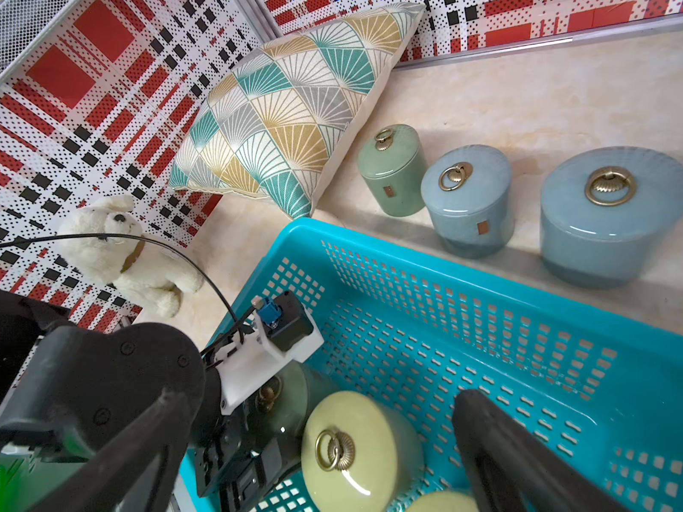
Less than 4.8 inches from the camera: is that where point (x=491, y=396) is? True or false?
false
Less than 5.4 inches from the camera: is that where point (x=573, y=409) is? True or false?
false
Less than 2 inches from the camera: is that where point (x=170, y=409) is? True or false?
false
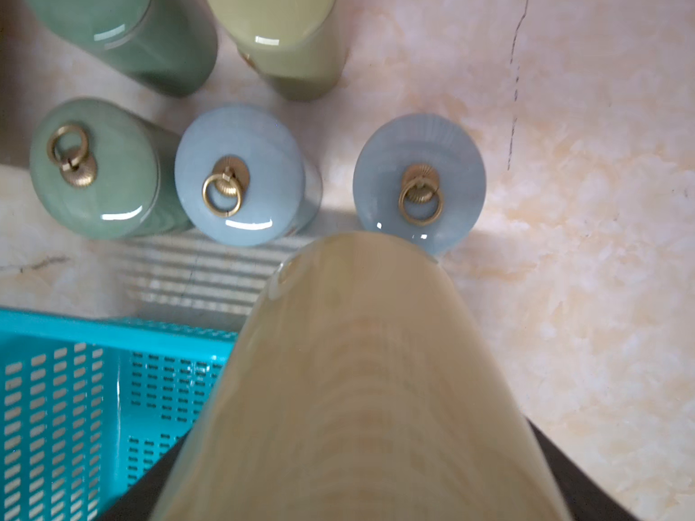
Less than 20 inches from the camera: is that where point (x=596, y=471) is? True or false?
true
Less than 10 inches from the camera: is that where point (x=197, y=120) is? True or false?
true
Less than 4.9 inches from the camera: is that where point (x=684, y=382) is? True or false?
false
